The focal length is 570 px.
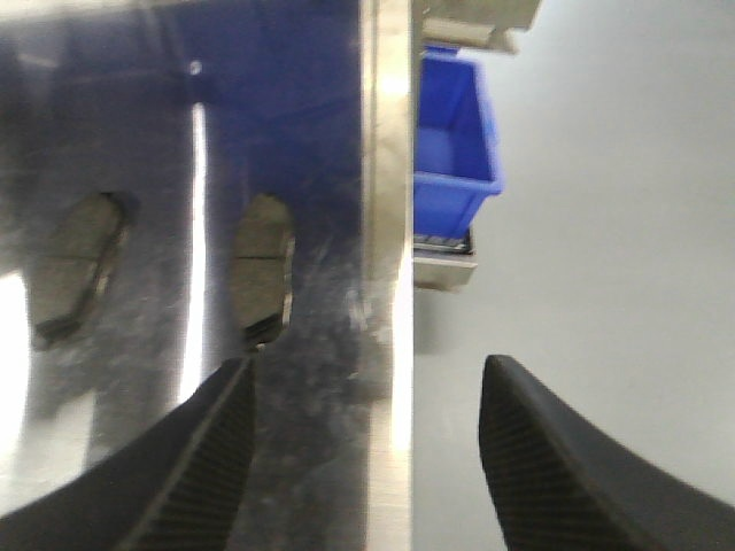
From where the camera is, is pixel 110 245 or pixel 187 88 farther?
pixel 187 88

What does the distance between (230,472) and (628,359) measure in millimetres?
1248

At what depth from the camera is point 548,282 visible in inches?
51.19

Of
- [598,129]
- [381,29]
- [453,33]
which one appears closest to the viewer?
[381,29]

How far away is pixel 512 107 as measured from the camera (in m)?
1.651

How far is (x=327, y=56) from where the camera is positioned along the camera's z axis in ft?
1.592

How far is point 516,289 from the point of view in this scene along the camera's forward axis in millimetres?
1287

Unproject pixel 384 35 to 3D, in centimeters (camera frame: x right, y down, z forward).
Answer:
(1.3, -19.8, 50.5)

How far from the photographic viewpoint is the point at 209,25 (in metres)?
0.506

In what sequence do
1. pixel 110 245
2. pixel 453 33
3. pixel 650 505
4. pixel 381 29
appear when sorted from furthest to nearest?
pixel 453 33 > pixel 381 29 > pixel 110 245 > pixel 650 505

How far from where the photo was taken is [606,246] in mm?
1365

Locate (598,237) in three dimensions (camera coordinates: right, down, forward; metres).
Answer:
(0.553, -0.053, 1.381)

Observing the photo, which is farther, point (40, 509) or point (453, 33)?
point (453, 33)

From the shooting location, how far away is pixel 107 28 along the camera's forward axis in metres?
0.505

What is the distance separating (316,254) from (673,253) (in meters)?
1.245

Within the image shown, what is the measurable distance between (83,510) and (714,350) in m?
1.379

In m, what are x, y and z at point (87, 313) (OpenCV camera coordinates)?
(-0.167, 0.033, 0.341)

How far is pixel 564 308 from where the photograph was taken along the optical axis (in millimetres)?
1264

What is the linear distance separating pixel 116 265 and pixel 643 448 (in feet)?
3.502

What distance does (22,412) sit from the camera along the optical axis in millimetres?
305

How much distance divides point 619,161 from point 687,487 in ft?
5.361

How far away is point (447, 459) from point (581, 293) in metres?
0.490

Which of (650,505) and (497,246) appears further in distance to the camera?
(497,246)
